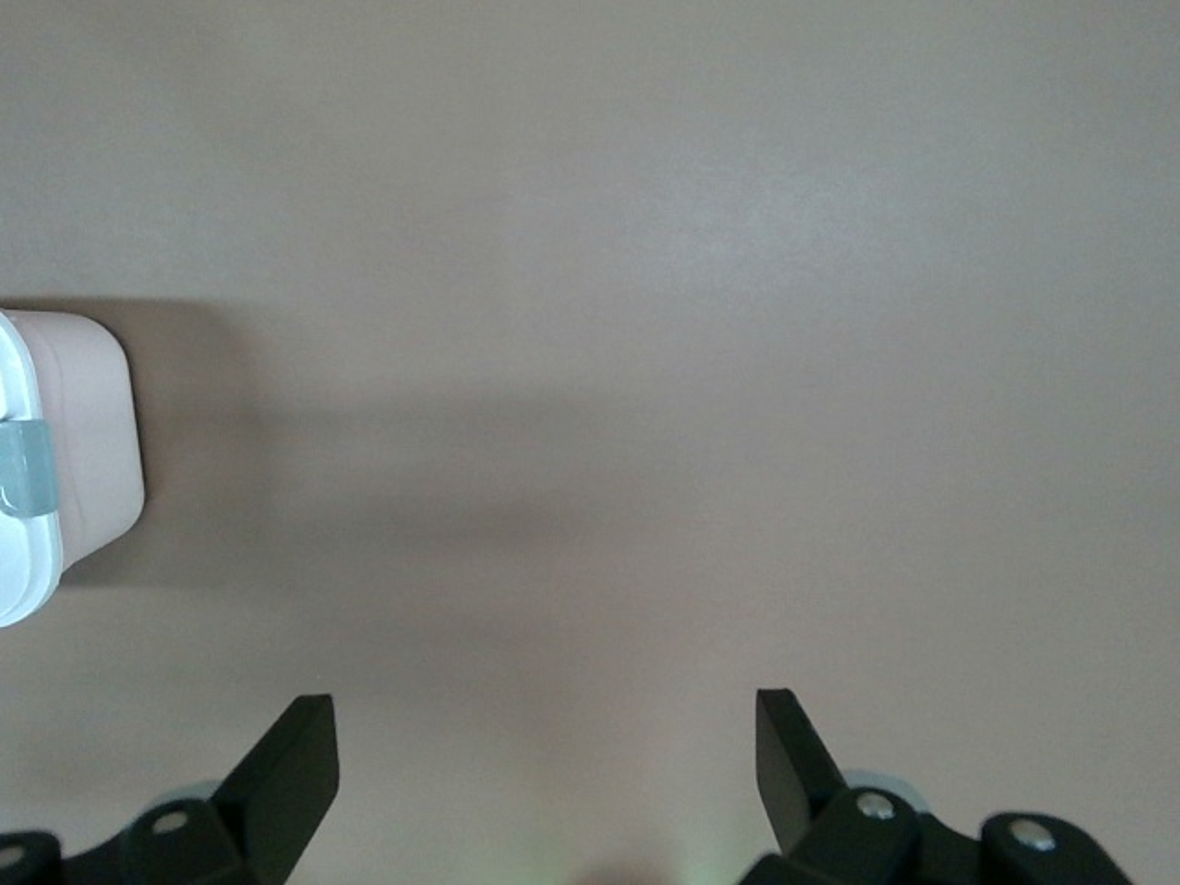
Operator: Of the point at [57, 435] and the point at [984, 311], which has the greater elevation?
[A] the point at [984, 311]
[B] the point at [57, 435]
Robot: B
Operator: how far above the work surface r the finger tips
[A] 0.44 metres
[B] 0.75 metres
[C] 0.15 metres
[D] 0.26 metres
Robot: A
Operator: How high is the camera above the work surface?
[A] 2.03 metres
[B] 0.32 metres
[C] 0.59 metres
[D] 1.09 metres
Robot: C
